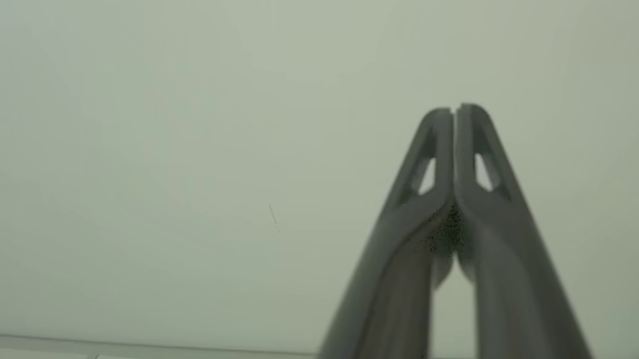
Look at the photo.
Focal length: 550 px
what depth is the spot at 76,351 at Its depth is about 1.250 metres.
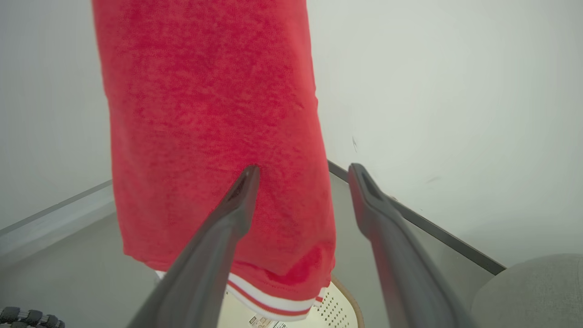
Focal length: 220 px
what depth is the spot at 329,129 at Its depth is about 0.884 metres.
